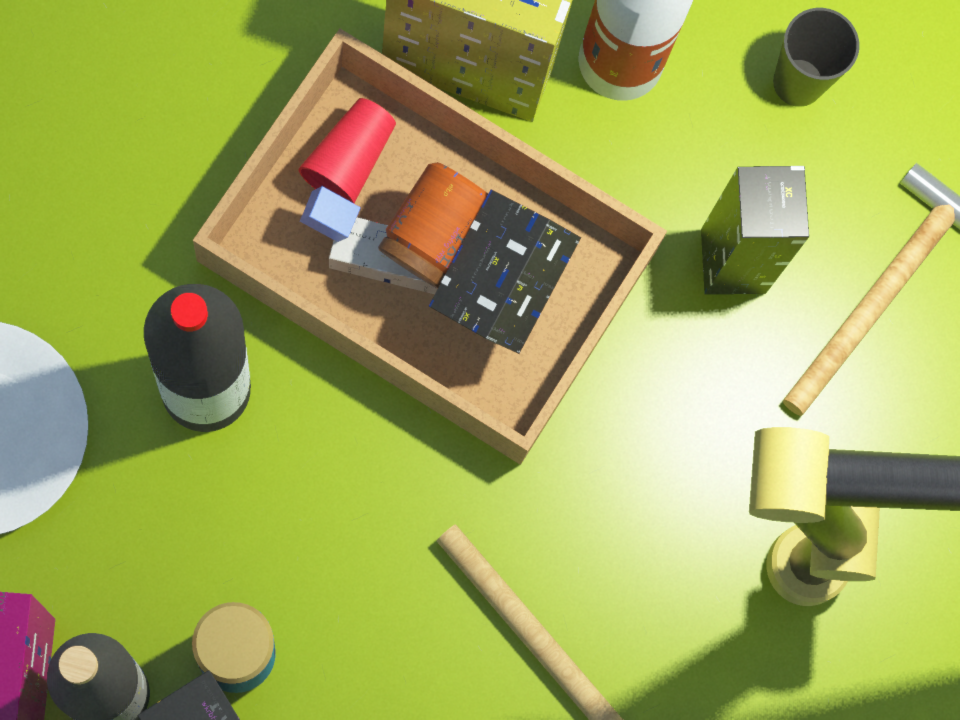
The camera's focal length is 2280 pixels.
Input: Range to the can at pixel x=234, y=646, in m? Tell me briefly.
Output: Looks like 2.1 metres.
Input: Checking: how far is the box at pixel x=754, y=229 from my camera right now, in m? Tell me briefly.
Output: Roughly 2.1 metres.
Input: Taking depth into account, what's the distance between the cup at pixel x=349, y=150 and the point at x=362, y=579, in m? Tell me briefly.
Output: They're about 0.4 metres apart.
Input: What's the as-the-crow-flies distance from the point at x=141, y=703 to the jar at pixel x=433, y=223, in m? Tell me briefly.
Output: ~0.5 metres
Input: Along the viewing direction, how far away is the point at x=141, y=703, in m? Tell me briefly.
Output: It's about 2.1 metres away.
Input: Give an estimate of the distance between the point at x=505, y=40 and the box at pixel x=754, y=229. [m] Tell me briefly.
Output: roughly 0.3 metres
